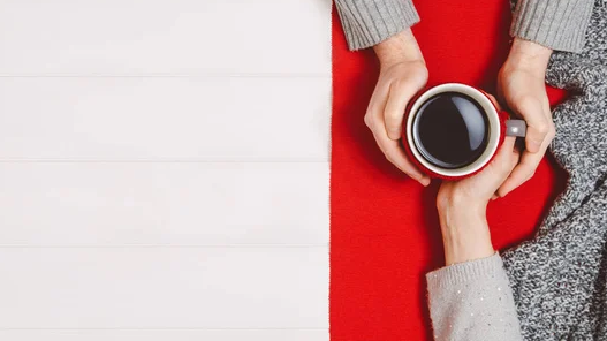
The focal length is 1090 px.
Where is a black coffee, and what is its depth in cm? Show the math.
Position in the image: (450, 130)
Edge pixels: (422, 105), (479, 156)
Span in pixels = sqrt((479 - 422)^2 + (156 - 105)^2) = 76 px
Actual span ≈ 7.9 cm
Distance = focal length * actual span / span in pixels = 1090 * 7.9 / 76 = 113.3 cm
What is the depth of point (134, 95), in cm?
130.3
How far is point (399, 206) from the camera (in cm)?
127.3
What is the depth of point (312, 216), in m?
1.280
